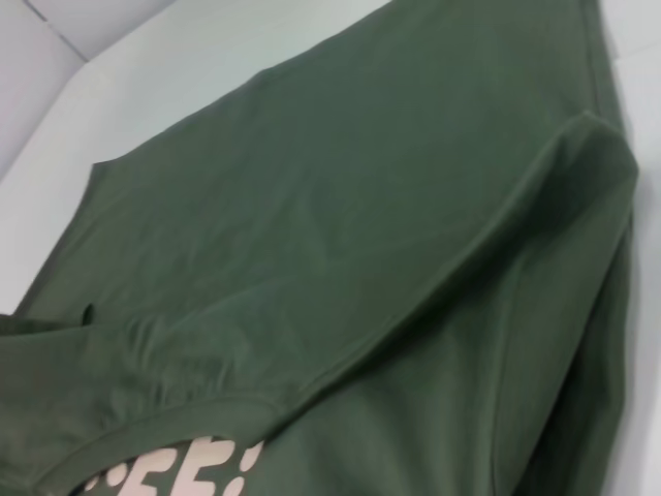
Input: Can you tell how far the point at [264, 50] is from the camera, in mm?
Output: 628 mm
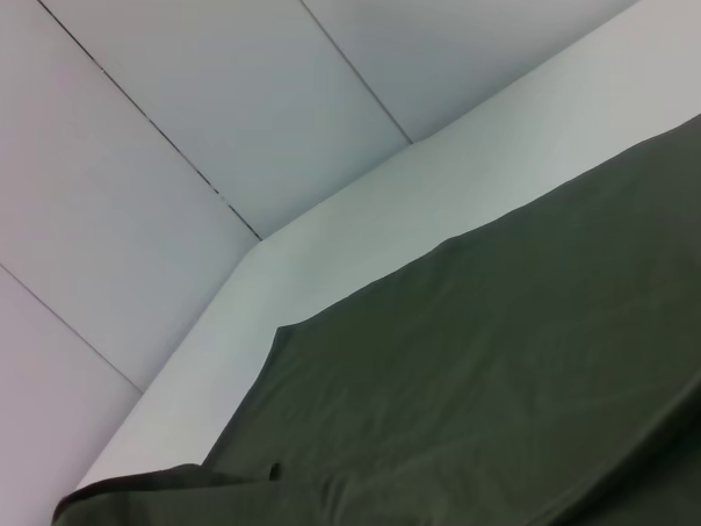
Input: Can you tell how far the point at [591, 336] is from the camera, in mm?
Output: 410 mm
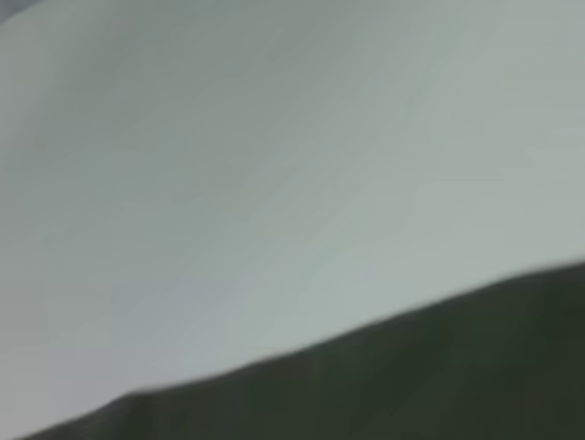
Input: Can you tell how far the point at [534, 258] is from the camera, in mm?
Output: 465 mm
